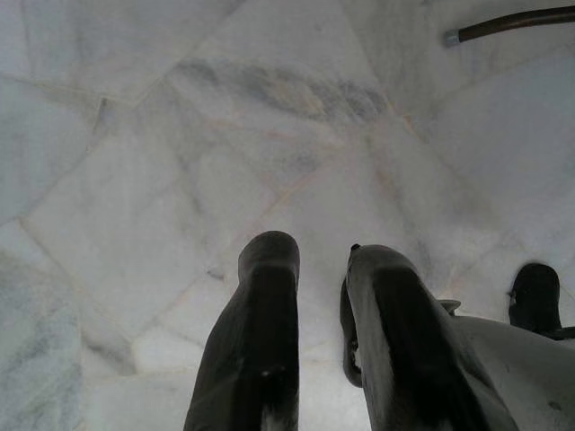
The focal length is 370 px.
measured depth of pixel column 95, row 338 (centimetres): 66.2
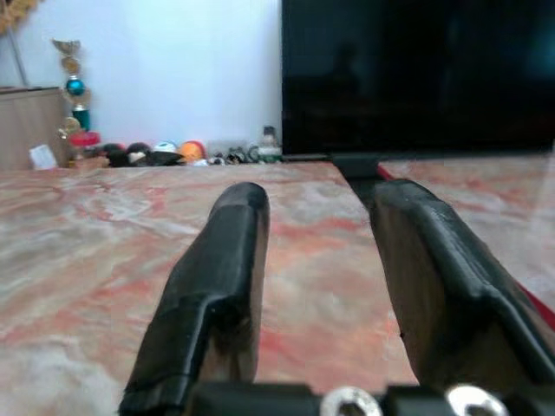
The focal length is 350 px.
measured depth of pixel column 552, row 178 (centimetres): 74.0
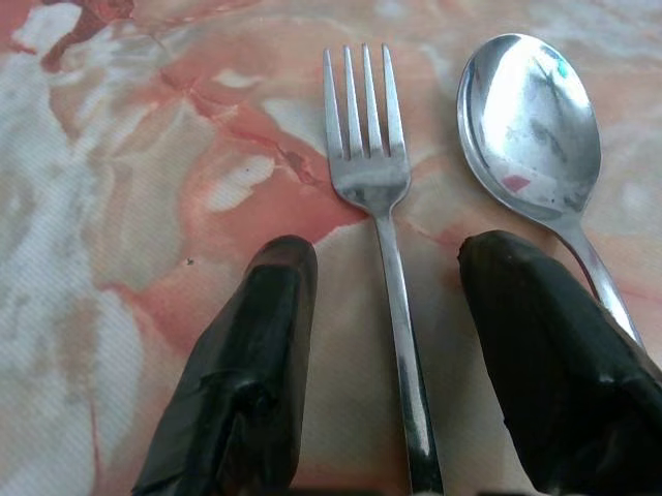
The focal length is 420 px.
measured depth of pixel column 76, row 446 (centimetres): 9.4
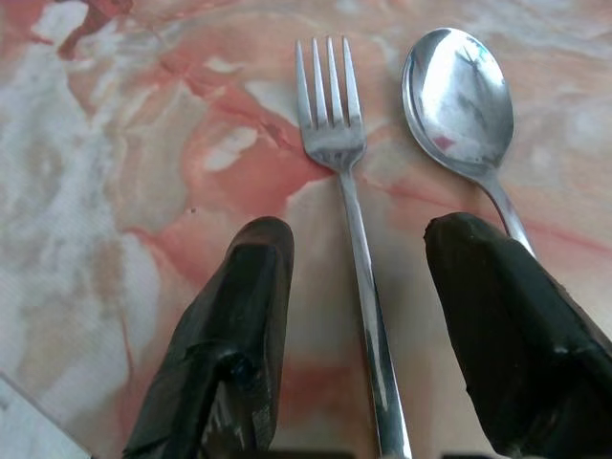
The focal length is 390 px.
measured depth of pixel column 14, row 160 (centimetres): 14.3
